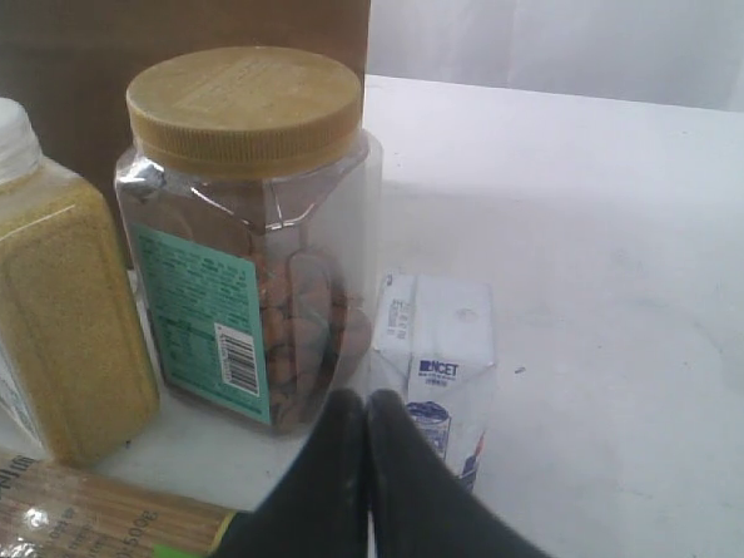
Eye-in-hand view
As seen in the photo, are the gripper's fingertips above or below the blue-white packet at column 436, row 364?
Below
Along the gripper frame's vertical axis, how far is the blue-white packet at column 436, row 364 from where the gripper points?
Down: 3.6 cm
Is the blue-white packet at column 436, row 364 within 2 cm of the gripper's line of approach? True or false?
False
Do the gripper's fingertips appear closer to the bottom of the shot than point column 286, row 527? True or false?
False
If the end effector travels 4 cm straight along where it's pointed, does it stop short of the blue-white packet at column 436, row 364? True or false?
True
